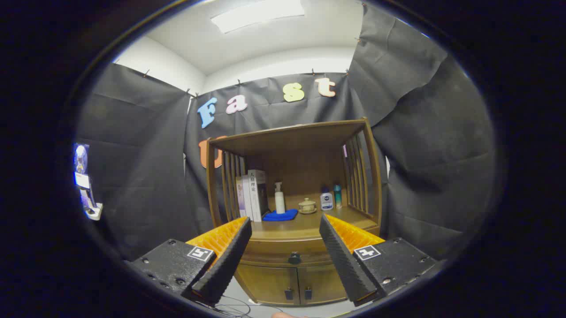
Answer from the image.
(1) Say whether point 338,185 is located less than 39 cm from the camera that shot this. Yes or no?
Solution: No
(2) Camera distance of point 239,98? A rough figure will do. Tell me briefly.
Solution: The range from the camera to point 239,98 is 123 cm.
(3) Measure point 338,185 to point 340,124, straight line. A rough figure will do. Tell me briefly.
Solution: A straight line from point 338,185 to point 340,124 would be 38 cm long.
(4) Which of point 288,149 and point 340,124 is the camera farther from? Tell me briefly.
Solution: Comparing point 340,124 and point 288,149, the more distant object is point 288,149.
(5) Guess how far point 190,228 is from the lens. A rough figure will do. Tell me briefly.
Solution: From where the picture was taken, point 190,228 is about 93 cm away.
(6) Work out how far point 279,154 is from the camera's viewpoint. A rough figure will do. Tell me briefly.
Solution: From the lens, point 279,154 is about 77 cm away.
